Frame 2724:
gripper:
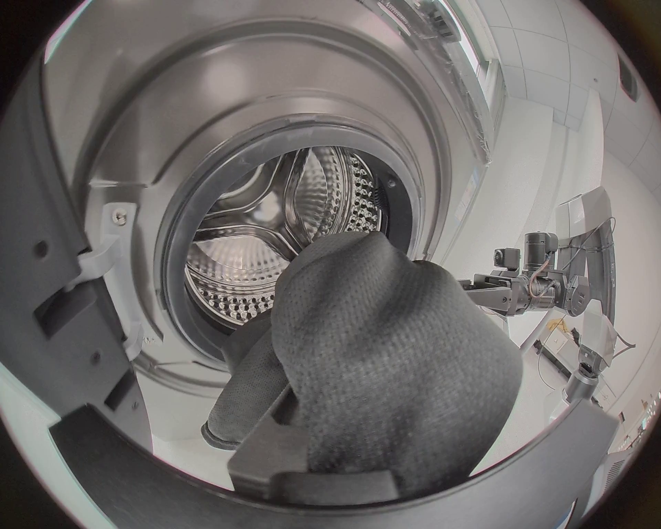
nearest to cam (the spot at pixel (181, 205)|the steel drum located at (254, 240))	the spot at pixel (181, 205)
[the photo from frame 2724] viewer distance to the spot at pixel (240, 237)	15.7 inches
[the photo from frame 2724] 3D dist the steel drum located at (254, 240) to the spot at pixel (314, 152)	10.5 inches
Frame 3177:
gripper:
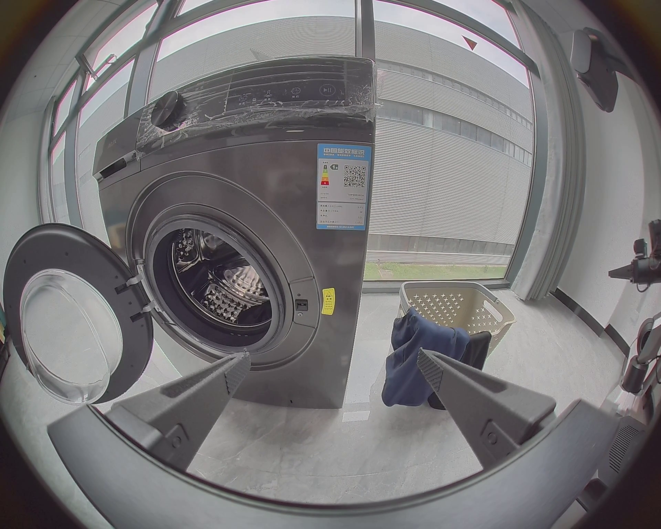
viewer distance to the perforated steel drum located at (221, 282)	24.3 inches
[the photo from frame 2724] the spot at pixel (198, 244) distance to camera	14.1 inches
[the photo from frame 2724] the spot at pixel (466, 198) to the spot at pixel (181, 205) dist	16.2 inches
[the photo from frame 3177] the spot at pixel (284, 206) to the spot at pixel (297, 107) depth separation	2.5 inches
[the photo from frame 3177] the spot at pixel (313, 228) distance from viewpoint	9.3 inches
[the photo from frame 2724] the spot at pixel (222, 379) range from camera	7.6 inches
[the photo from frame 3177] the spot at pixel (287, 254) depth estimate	10.3 inches
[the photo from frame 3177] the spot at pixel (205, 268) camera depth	22.6 inches
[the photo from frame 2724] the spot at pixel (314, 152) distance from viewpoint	15.9 inches
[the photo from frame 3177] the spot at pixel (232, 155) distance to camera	7.6 inches
